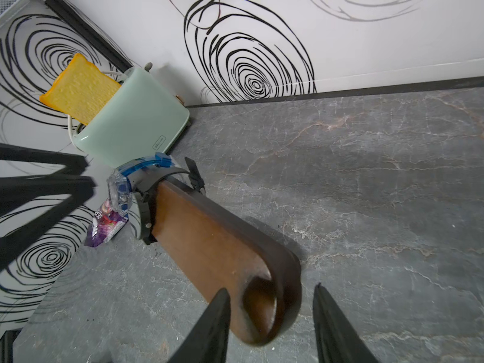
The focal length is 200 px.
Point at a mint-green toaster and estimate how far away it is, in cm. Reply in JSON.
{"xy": [139, 122], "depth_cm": 47.9}
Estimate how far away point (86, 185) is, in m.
0.167
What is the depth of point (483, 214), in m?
0.187
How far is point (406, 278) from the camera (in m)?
0.193
